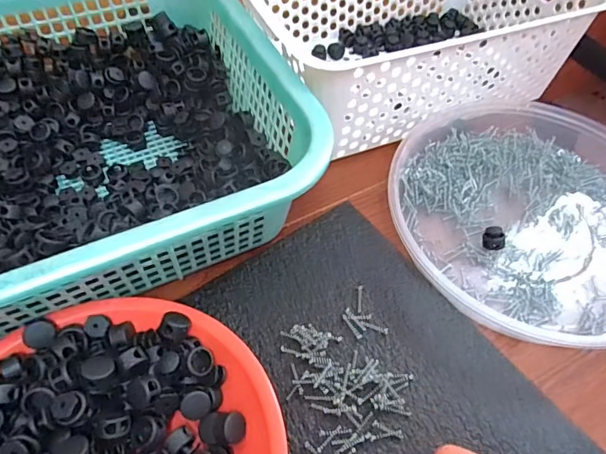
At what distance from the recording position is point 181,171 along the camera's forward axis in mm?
389

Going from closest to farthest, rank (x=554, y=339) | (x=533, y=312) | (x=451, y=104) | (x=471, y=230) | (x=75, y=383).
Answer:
(x=75, y=383)
(x=554, y=339)
(x=533, y=312)
(x=471, y=230)
(x=451, y=104)

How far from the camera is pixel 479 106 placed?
0.436 m

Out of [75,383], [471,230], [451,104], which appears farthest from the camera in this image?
[451,104]

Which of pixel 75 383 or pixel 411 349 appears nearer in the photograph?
pixel 75 383

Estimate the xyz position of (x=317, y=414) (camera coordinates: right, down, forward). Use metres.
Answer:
(0.009, 0.115, 0.282)

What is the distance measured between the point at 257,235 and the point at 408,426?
0.532ft

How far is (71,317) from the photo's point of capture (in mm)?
292

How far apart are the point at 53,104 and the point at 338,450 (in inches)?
14.71

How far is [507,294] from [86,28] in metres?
0.424

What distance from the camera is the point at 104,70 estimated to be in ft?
1.423

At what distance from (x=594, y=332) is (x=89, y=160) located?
41.8 cm

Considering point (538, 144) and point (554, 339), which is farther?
point (538, 144)

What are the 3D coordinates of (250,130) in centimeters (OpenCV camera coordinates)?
(-4.2, -8.0, 38.2)

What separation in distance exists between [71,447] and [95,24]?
35.6 cm

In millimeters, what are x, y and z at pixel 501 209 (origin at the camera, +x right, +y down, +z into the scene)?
(170, -15, 386)

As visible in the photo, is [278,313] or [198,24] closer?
[278,313]

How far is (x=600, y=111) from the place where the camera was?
47.67 inches

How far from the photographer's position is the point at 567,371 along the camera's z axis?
31.2 centimetres

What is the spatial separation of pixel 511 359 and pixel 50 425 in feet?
0.916

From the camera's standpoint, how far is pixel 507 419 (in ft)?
0.925

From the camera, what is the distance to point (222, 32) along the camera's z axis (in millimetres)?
405

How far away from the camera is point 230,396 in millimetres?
276
